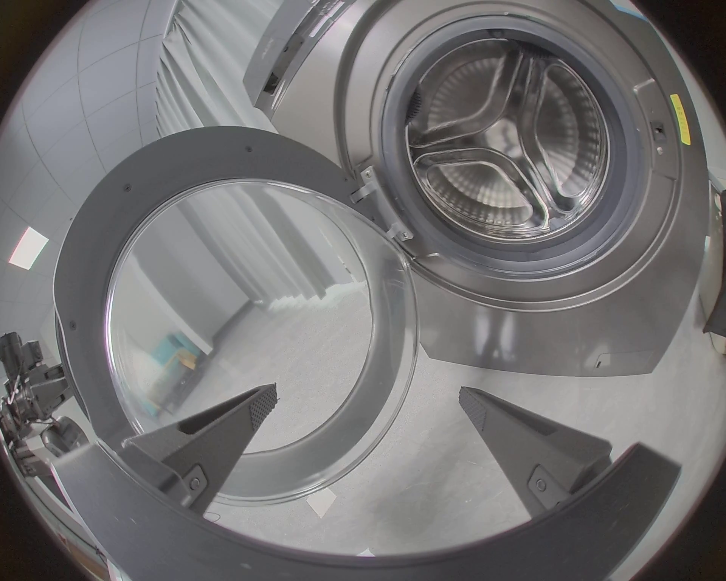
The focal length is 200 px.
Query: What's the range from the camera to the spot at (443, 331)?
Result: about 43.1 centimetres
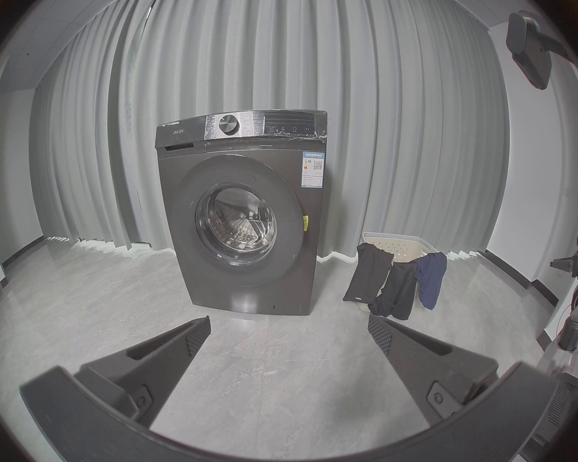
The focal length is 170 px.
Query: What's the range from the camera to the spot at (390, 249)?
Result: about 87.3 centimetres
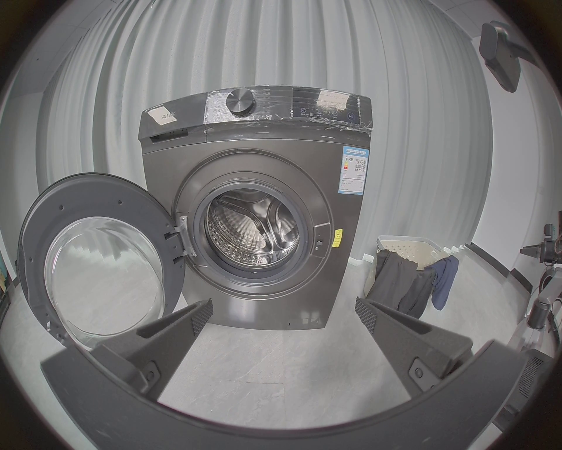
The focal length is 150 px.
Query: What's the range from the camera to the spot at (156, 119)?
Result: about 26.3 centimetres
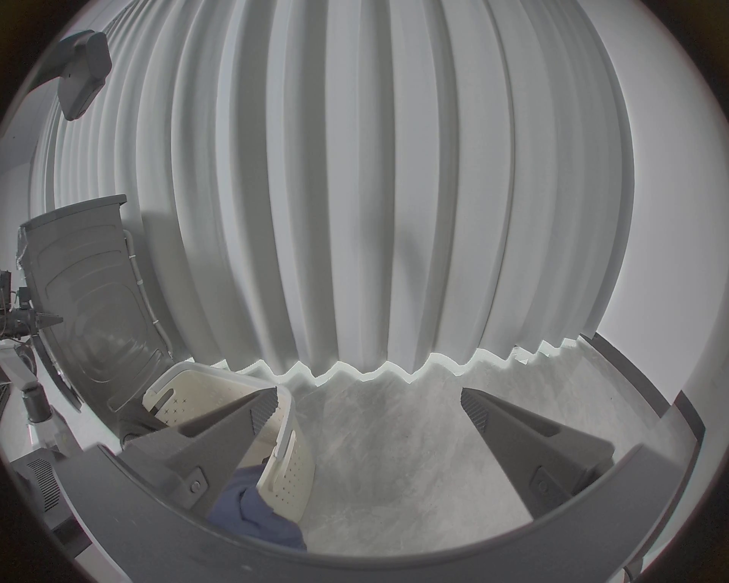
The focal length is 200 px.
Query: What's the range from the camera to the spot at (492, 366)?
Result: about 80.3 centimetres
